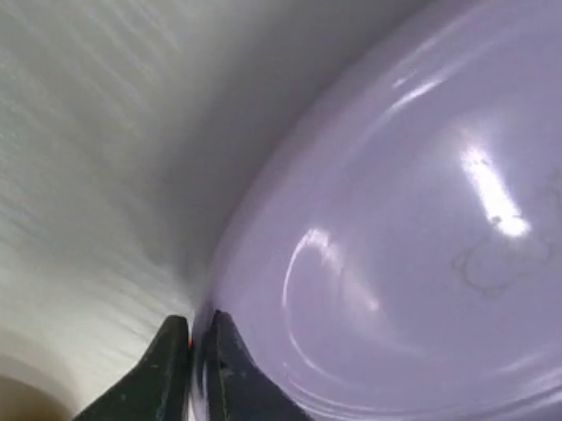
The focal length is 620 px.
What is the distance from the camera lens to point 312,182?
14.0cm

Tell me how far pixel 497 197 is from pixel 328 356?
0.206 feet

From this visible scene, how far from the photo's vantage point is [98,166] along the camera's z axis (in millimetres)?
126

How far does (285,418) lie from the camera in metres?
0.085

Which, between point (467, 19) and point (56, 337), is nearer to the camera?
point (467, 19)

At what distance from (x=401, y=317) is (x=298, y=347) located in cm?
3.0

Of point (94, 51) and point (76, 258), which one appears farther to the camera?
point (76, 258)

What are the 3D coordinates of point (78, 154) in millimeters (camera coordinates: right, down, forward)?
(-41, -11, 122)

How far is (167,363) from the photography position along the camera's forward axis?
0.106 metres

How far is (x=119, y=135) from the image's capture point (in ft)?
0.402

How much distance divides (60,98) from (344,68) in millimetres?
57

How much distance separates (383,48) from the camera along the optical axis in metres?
0.128

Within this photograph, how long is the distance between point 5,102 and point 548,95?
0.370ft

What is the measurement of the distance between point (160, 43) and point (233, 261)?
0.056 m

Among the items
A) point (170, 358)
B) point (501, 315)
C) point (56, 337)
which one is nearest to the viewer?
point (170, 358)

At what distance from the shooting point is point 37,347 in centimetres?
15.3

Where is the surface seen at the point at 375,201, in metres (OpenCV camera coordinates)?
(0.022, -0.002, 0.148)

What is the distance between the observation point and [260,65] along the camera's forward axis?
123 mm

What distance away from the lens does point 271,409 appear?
0.290ft

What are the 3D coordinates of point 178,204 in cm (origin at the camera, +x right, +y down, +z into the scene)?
(-2.3, -0.1, 13.9)

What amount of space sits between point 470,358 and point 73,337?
0.121m

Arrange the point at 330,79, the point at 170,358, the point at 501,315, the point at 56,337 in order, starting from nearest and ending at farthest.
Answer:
the point at 170,358 < the point at 330,79 < the point at 56,337 < the point at 501,315
